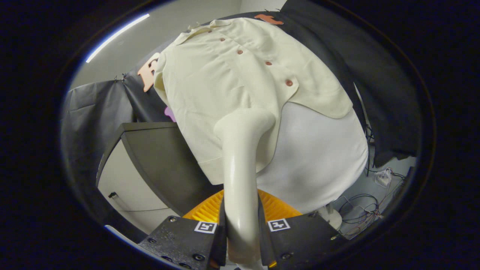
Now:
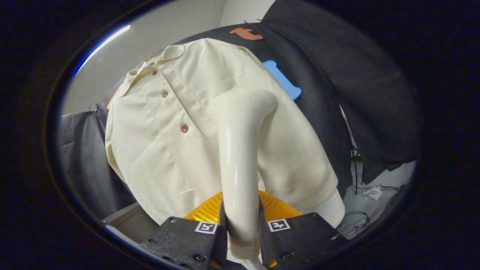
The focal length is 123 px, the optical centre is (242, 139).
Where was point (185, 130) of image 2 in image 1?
[241, 54]
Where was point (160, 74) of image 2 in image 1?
[216, 31]
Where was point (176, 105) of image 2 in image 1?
[233, 43]
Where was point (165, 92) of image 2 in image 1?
[222, 39]
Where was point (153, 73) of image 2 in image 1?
[209, 31]
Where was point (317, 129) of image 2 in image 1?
hidden
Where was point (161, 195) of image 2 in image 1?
[207, 95]
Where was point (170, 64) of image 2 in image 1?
[222, 28]
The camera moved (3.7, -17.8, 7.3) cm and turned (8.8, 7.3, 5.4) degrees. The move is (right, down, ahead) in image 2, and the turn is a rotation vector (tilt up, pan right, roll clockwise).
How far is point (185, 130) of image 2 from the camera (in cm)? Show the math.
In image 1: (241, 54)
Lens distortion: too large to triangulate
Depth ~ 18.0 cm
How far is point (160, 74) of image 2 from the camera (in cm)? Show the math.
In image 1: (216, 31)
Lens distortion: too large to triangulate
Depth ~ 19.5 cm
